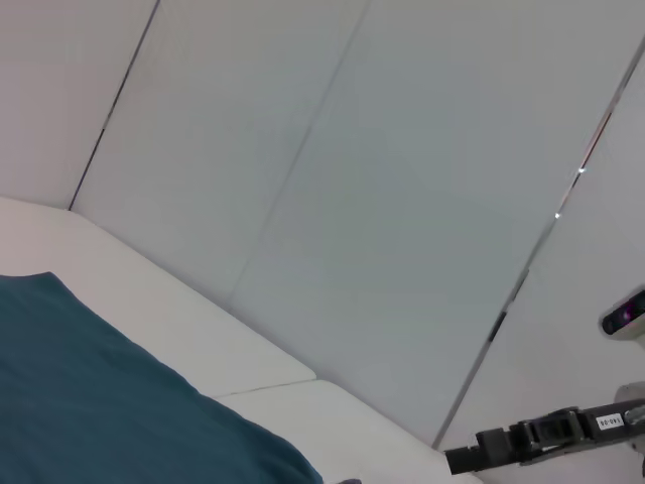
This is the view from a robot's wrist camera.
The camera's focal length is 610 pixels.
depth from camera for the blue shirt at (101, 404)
About 53.4 cm from the camera.
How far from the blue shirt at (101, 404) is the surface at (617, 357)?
Straight line: 58.6 cm.
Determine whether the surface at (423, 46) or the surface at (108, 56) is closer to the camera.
The nearer one is the surface at (423, 46).
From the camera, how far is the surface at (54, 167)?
Somewhere near 110.1 cm.
